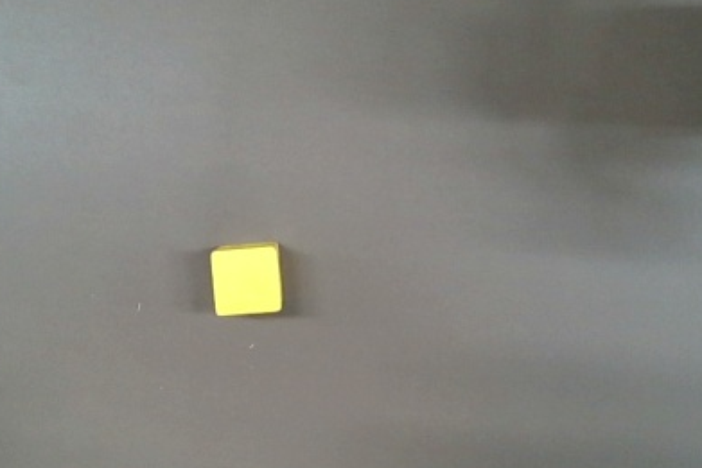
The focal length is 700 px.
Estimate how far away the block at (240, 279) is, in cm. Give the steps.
Physical size ≈ 5.5 cm
Edge pixels: (210, 282), (283, 277)
Size in the image = sqrt((283 - 210)^2 + (282 - 277)^2) = 73 px
Distance = focal length * physical size / size in the image = 700 * 5.5 / 73 = 52.7 cm
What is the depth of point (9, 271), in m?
0.576
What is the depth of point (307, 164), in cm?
55.4
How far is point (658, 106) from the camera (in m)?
0.534
